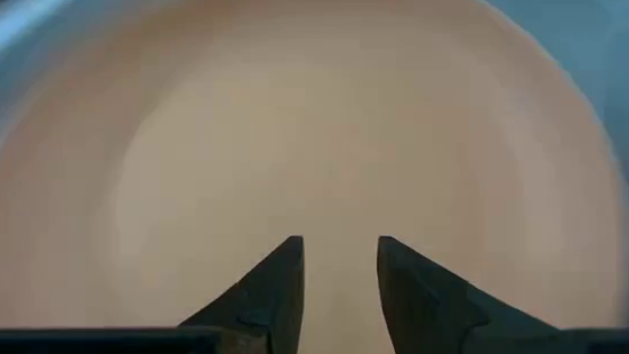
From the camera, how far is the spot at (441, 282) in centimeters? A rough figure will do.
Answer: Around 7 cm.
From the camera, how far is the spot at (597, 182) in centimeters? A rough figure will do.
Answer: Around 20 cm.
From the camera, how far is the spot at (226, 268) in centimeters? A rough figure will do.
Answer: Around 16 cm.
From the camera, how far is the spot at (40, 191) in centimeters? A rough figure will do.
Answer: Around 18 cm.
